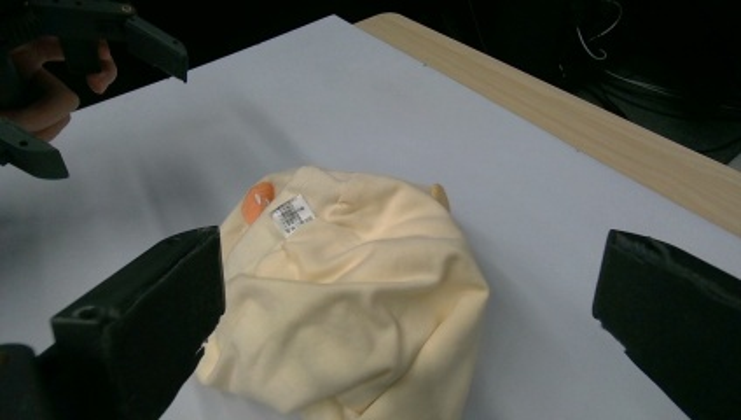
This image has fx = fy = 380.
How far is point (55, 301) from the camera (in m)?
0.27
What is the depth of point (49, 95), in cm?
25.4
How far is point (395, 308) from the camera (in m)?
0.17
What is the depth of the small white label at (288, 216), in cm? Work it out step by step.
Physical size: about 1.9 cm
Opposite edges: (276, 225), (307, 205)
Size in pixels = sqrt((307 - 276)^2 + (225 - 205)^2) = 37 px
Distance = focal length * physical size / size in pixels = 380 * 1.9 / 37 = 19.5 cm
